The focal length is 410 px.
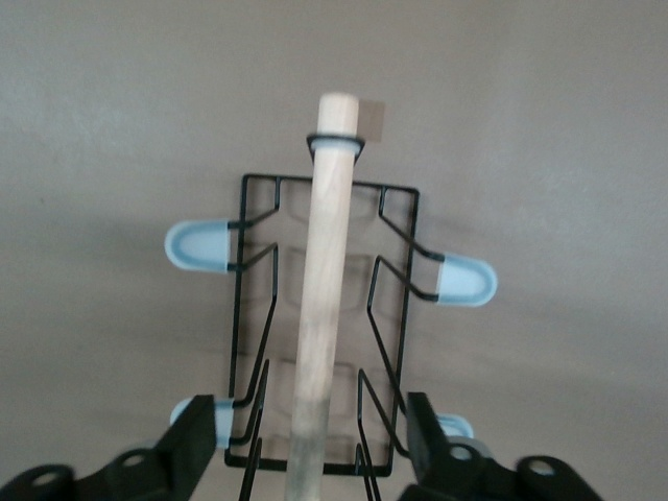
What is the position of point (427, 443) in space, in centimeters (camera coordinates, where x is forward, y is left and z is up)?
(11.9, -2.7, -5.6)

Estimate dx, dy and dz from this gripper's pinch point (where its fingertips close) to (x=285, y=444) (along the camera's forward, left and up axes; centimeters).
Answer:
(15.9, 3.1, -9.0)

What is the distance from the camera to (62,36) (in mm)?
291

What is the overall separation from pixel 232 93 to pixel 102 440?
29.0cm

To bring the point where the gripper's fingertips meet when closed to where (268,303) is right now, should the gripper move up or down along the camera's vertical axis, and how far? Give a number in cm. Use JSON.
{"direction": "up", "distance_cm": 2.5}

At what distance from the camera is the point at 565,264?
31.4cm

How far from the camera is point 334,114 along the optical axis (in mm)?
139

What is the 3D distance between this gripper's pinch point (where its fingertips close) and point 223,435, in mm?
38

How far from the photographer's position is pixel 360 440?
32.4cm

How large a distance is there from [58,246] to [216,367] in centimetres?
15.1

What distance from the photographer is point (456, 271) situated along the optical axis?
16.7cm

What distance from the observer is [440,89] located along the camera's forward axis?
299mm

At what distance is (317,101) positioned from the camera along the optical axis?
0.299 m

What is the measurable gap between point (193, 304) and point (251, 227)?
0.249 feet

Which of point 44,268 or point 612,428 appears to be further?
point 612,428

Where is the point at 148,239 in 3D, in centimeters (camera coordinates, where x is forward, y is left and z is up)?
(30.6, 14.3, 1.2)

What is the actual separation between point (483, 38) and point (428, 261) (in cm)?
17.0

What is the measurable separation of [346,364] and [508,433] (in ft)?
0.475

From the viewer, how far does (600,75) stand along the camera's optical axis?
300 millimetres

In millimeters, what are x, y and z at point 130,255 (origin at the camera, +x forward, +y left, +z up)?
(307, 157, 0)

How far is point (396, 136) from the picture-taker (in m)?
0.302

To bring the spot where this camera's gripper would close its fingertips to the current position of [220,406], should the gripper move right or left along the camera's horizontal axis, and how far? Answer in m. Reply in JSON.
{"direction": "left", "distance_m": 0.037}

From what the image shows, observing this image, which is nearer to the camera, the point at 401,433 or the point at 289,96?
the point at 289,96

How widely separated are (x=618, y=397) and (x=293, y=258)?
284 mm
